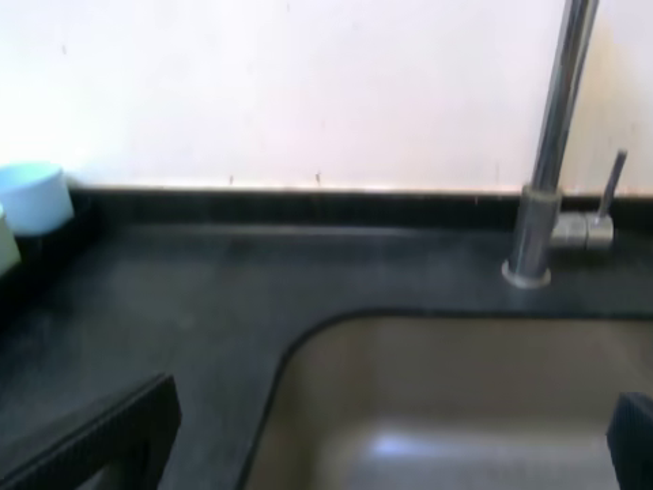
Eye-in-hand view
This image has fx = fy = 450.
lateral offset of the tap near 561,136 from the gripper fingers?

0.138 metres to the right

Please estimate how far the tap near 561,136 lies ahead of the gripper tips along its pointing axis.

0.317 metres

